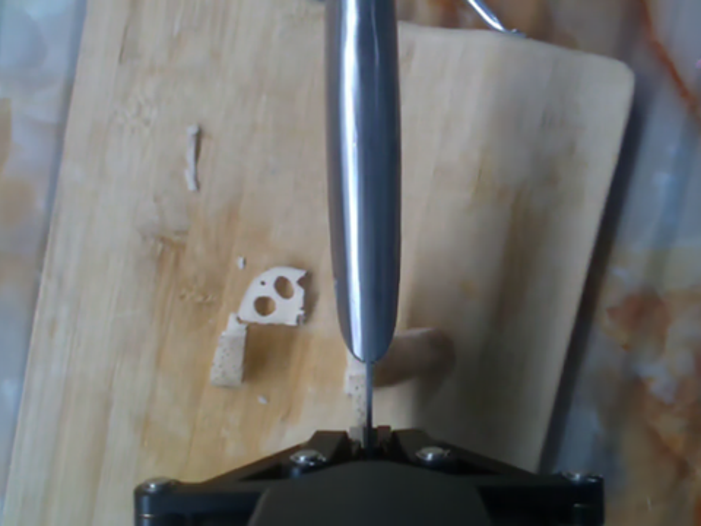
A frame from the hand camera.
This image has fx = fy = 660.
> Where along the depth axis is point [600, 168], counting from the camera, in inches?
11.2in.
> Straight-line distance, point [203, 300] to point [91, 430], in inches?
3.1in.
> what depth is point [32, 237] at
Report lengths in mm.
310mm.
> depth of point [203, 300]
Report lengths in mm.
296mm.
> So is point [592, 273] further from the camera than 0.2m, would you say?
Yes.
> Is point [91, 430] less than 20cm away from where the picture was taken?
No.
